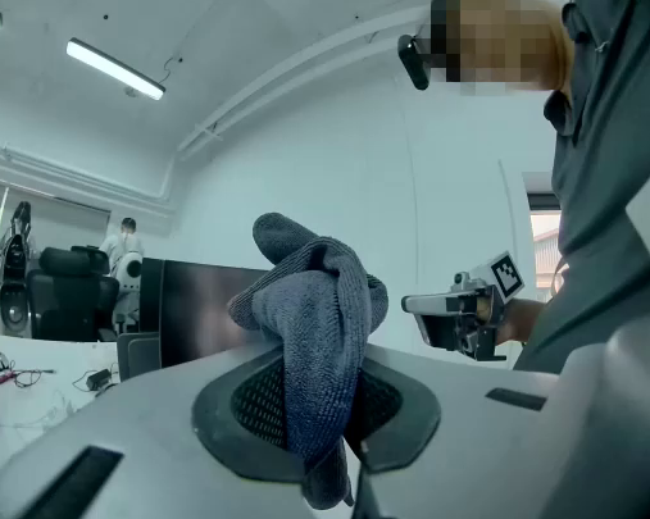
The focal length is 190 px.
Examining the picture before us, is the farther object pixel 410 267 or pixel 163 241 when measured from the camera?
pixel 163 241

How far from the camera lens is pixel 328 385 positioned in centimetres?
7.6

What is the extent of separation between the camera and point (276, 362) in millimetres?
81

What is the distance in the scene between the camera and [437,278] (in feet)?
3.077

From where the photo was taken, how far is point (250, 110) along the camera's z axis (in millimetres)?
1596

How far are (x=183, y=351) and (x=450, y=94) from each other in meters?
1.833

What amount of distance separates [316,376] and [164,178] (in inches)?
137.78

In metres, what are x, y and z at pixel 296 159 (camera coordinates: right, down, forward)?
(-0.231, -0.853, 1.504)

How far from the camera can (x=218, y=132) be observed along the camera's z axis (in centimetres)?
188.1

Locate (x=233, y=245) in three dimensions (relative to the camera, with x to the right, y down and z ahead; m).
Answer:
(-0.924, -0.135, 1.831)

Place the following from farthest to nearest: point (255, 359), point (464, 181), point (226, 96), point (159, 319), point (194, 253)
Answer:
point (194, 253) > point (226, 96) > point (464, 181) > point (159, 319) > point (255, 359)

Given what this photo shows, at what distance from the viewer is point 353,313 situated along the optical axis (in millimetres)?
85

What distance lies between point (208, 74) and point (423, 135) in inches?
91.57

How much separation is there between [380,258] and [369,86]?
1395 mm

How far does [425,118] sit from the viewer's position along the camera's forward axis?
1.007m

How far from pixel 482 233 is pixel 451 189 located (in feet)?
0.948

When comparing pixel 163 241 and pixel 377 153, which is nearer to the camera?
pixel 377 153

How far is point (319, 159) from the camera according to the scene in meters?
1.384

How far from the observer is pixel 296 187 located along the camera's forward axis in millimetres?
1471

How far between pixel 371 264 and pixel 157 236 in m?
3.261

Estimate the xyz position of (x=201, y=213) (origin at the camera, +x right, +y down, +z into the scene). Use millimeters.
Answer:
(-1665, -611, 2266)

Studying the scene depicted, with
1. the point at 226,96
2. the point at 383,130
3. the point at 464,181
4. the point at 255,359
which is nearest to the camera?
the point at 255,359

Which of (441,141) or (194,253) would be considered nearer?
(441,141)
